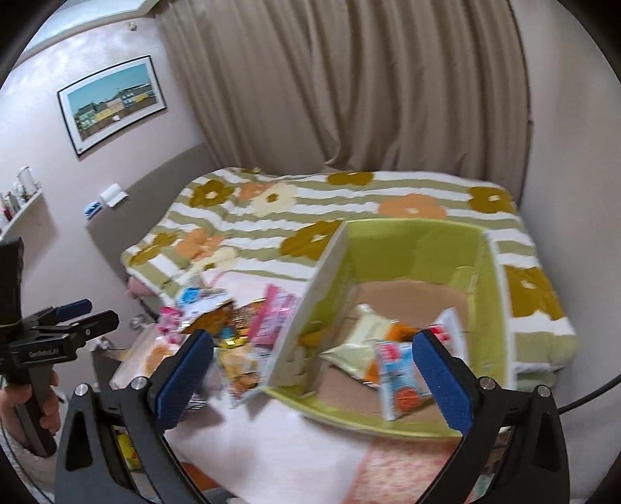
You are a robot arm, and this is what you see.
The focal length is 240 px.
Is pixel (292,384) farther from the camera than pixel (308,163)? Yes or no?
no
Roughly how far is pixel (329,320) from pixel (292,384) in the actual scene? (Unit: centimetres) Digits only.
12.1
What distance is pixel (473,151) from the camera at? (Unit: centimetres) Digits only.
99.8
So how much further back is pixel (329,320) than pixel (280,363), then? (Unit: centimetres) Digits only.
10.9
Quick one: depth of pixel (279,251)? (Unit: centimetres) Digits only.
90.1
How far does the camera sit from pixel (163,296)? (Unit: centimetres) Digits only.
88.0
